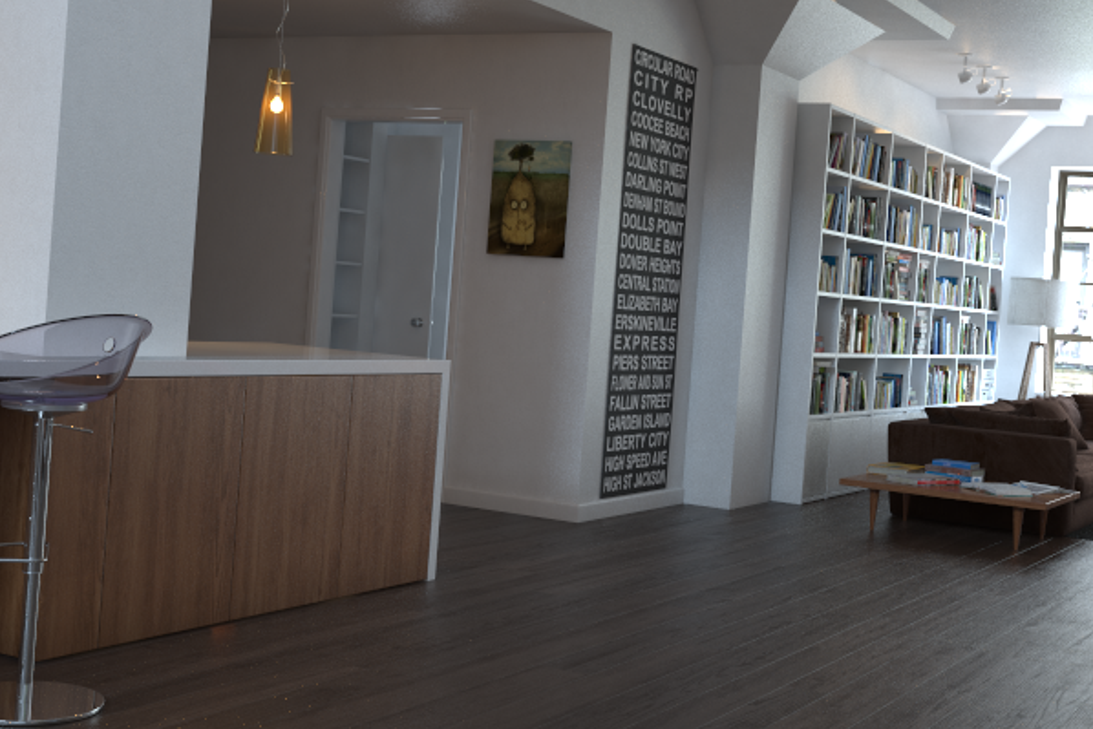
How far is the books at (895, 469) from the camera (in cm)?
926.3
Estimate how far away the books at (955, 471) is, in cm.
917.0
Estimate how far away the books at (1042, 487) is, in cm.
887.4
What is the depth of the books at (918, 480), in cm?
884.4
